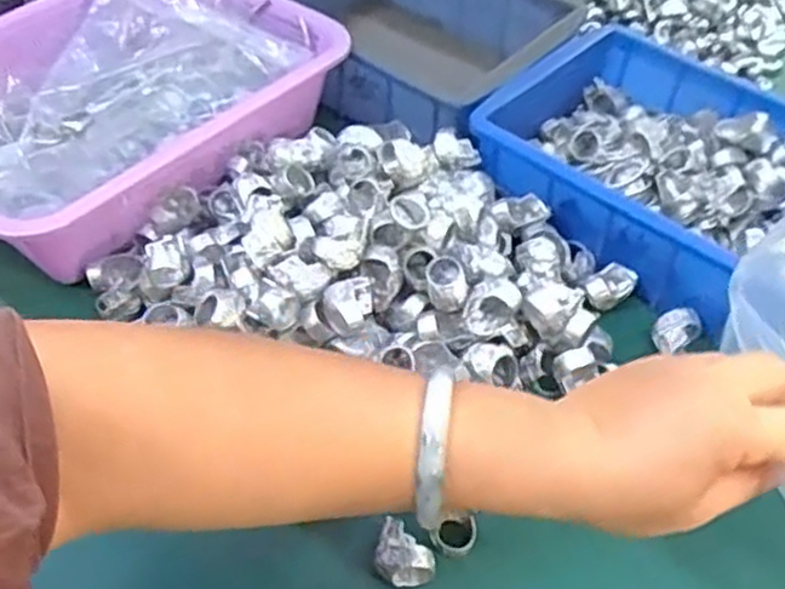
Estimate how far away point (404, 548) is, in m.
0.395
